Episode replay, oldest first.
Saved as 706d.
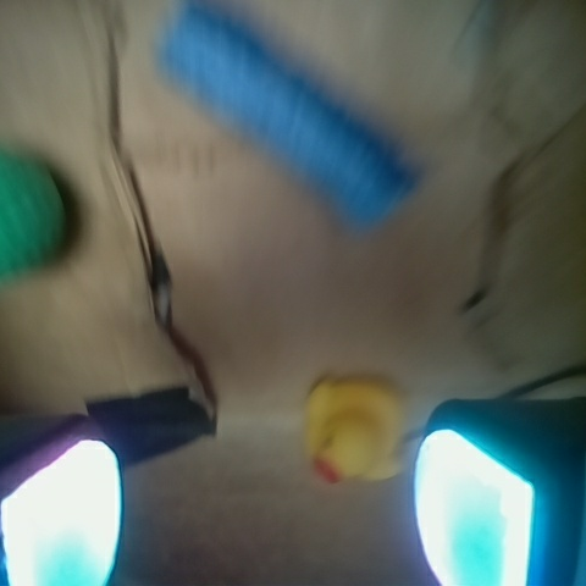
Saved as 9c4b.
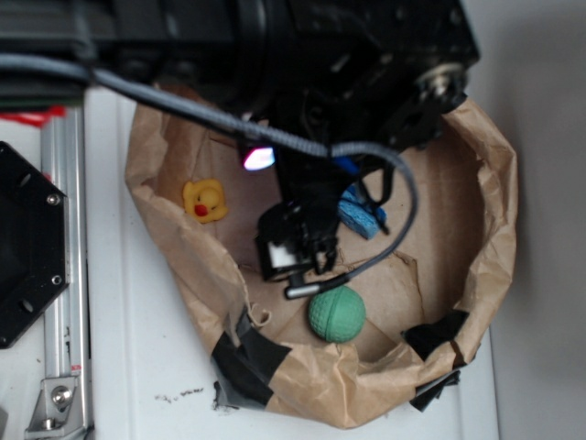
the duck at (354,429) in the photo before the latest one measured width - 0.04 m.
